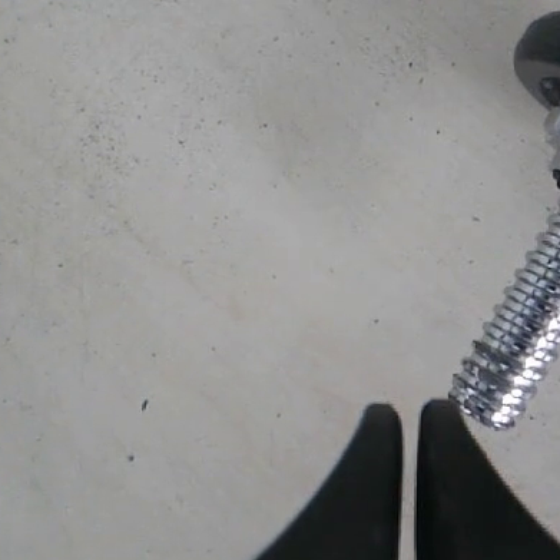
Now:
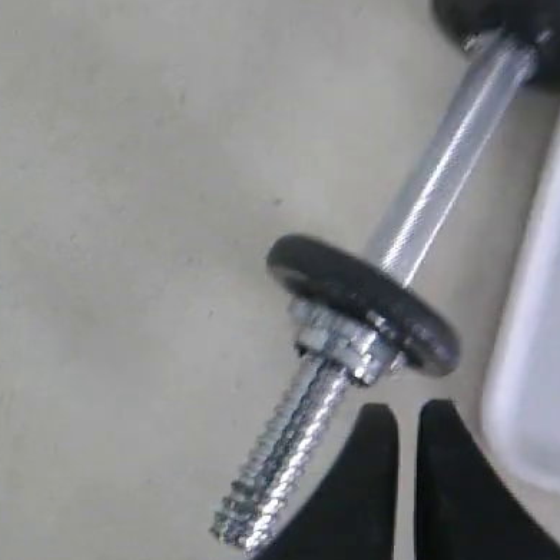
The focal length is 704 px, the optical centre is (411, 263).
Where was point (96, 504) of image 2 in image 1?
[320, 351]
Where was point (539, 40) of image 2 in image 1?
out of view
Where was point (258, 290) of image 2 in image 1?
[499, 99]
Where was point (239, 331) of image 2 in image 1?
[476, 154]
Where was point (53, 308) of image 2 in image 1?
[261, 125]
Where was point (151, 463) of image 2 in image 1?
[376, 310]
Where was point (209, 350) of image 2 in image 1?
[439, 177]
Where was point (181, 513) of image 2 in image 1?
[411, 369]
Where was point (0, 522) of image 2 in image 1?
[224, 361]
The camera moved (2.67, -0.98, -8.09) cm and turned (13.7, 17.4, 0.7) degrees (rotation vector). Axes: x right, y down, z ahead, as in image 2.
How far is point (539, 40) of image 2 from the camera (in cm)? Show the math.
Match in image 1: out of view, so can't triangulate
Estimated depth: about 32.8 cm
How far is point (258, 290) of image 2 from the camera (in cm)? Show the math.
Match in image 1: (499, 99)
Lens distortion: small
Corrected for the turn = (499, 99) rotated by (-13.7, -17.4, -0.7) degrees = (282, 271)
Parallax in x = 282 - 258 = 24 px
Pixels from centre = 282 - 411 = -129 px
Depth = (focal length * move right - pixels from centre * move ahead) / parallax = (704 * 2.67 - (-129) * (-8.09)) / 24 = (1879.68 - 1043.61) / 24 = 836.07 / 24 = 34.8 cm
